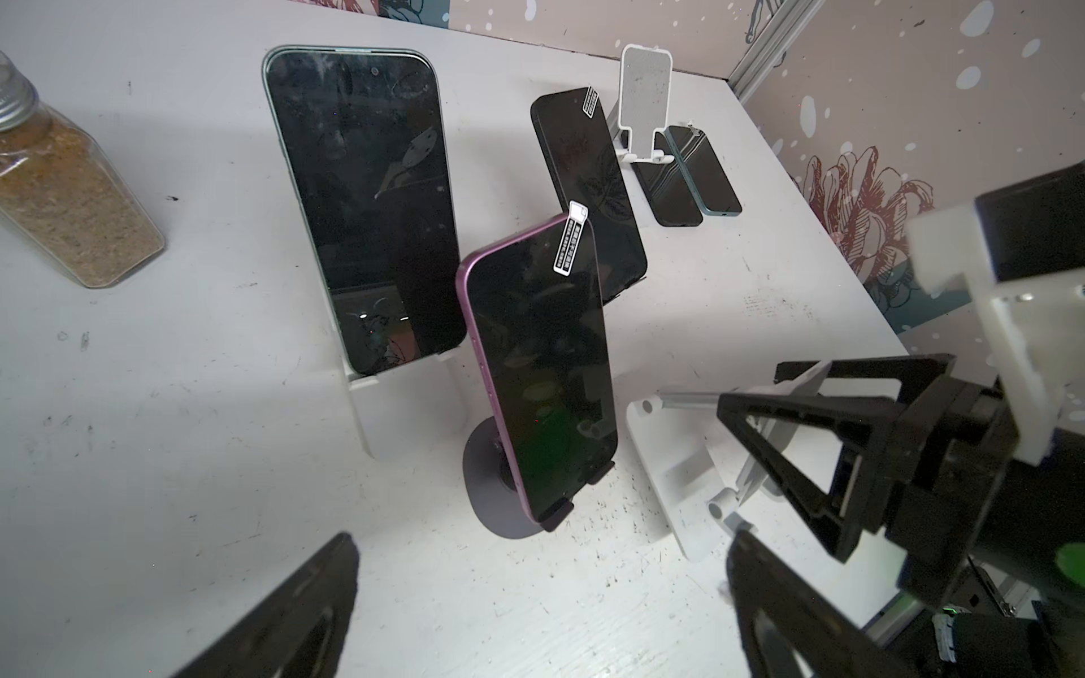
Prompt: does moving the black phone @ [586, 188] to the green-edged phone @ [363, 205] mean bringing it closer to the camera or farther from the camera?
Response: closer

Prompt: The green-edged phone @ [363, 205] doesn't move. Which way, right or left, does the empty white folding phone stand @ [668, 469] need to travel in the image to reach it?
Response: left

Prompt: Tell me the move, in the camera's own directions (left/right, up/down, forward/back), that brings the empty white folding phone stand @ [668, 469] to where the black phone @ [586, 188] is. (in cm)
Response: 6.1 to the left / 19.8 up / 0.5 forward

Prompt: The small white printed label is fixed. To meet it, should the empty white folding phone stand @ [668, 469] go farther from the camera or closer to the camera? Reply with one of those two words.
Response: closer

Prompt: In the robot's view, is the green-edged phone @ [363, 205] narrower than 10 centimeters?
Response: yep

